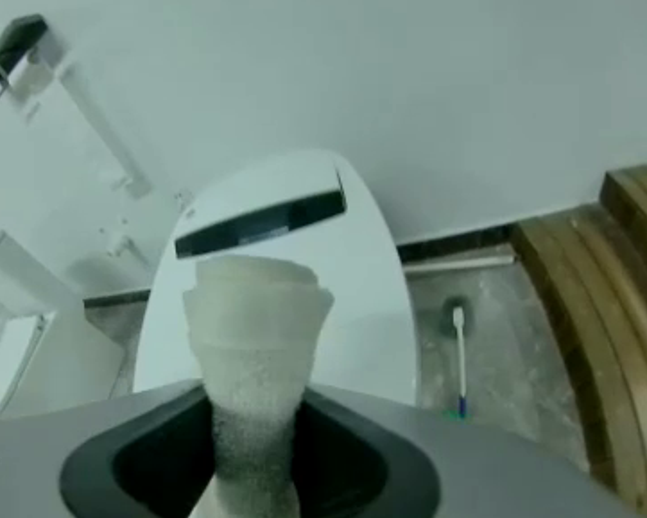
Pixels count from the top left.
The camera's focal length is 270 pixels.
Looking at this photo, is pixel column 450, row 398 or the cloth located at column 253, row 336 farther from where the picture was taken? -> Probably pixel column 450, row 398.
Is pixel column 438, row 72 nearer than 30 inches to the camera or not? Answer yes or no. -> yes
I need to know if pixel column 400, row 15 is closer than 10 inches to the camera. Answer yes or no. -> no
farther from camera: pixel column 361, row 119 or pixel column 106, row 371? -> Pixel column 106, row 371 lies farther out.
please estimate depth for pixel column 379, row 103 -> It's roughly 21.4 inches from the lens.
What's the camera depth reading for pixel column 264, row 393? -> 3.1 inches.
